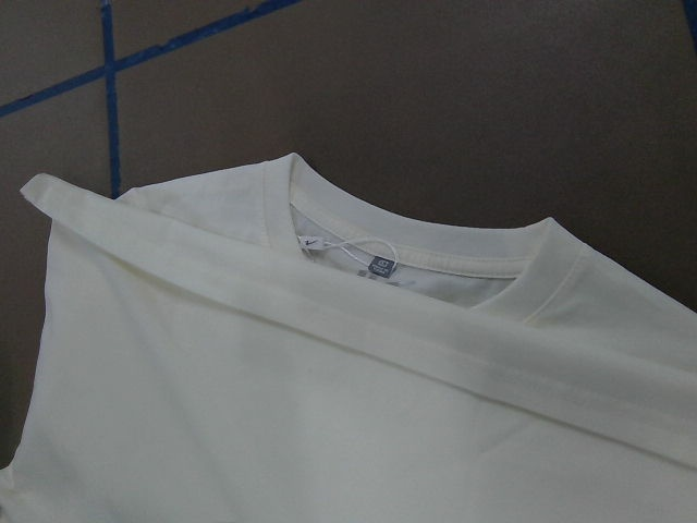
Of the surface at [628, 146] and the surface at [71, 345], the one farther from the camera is the surface at [71, 345].
